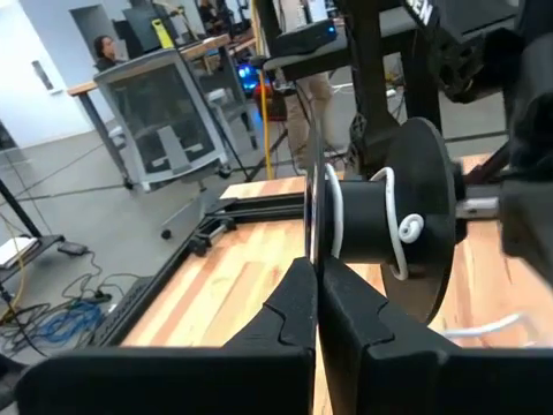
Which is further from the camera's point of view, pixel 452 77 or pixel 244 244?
pixel 244 244

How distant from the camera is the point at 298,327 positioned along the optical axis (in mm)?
63

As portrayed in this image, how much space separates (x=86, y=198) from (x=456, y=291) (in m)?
3.791

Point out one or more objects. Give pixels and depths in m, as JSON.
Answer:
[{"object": "small black spool", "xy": [366, 219], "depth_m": 0.136}]

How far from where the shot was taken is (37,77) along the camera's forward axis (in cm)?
492.3

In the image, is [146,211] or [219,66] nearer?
[146,211]

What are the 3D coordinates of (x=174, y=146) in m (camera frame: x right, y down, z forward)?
(-0.557, -0.331, 2.050)

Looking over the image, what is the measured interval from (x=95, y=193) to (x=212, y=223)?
337.8 cm

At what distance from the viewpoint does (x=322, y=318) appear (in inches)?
3.34

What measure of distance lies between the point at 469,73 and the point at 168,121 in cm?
197.4

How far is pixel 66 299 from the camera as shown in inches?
85.58

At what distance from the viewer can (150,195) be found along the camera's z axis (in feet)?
10.462

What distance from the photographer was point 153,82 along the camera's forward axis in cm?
203.7

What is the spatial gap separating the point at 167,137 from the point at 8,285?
161.2 cm

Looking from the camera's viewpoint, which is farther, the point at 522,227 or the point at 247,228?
the point at 247,228

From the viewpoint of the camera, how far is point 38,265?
8.765 ft

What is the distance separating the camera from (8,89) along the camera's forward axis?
16.031 feet

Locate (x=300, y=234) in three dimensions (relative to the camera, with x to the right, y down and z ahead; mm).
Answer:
(43, 50, 684)
